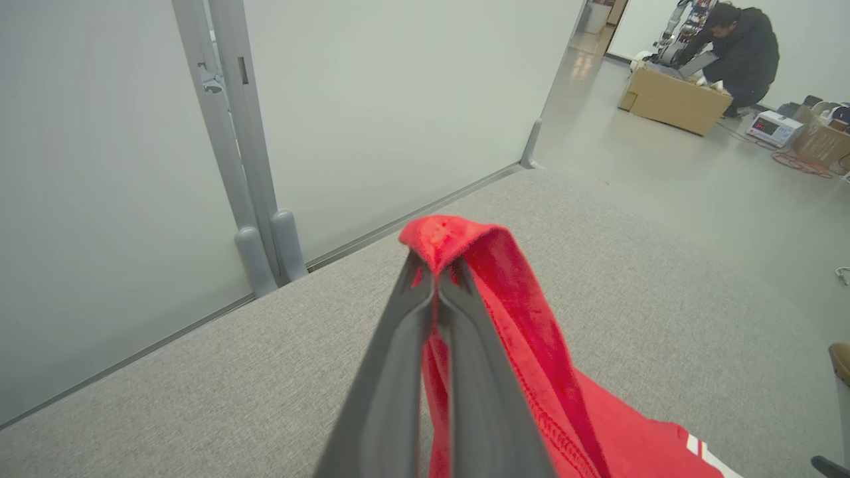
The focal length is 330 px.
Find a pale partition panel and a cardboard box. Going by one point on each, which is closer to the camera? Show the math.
Pale partition panel: pixel (371, 100), depth ≈ 59.2 cm
Cardboard box: pixel (674, 100), depth ≈ 213.5 cm
Comparison: 59.2 < 213.5
Closer: pale partition panel
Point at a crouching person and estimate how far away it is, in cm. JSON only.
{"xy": [744, 46], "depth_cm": 227.2}
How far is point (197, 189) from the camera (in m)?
0.452
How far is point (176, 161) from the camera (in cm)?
41.5
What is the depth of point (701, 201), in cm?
144.4
